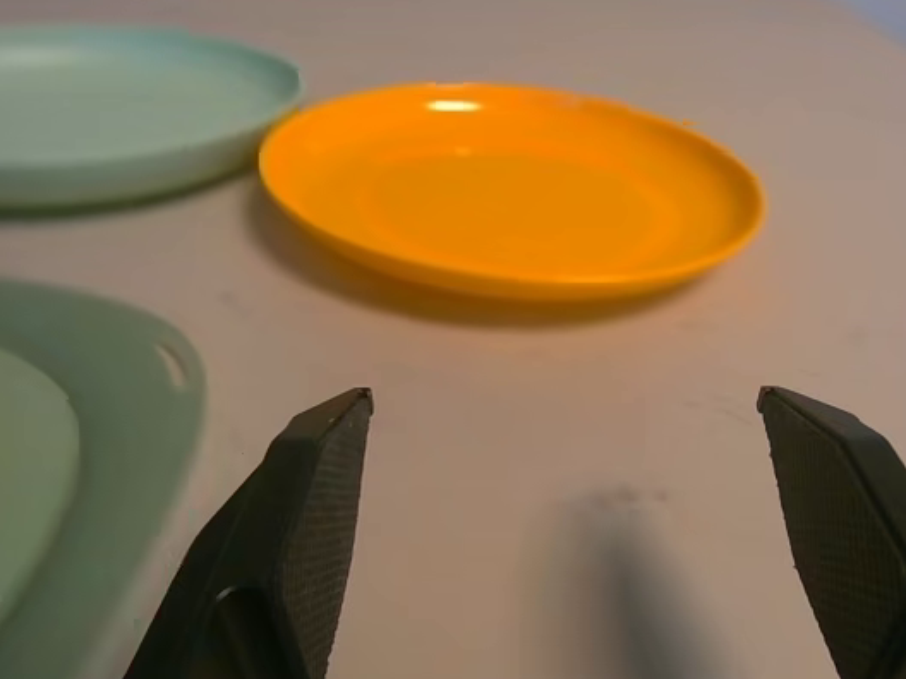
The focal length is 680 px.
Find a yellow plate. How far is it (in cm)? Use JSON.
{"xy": [527, 192], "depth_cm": 27.9}
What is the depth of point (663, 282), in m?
0.212
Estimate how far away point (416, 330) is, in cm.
20.8
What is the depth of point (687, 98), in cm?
40.1
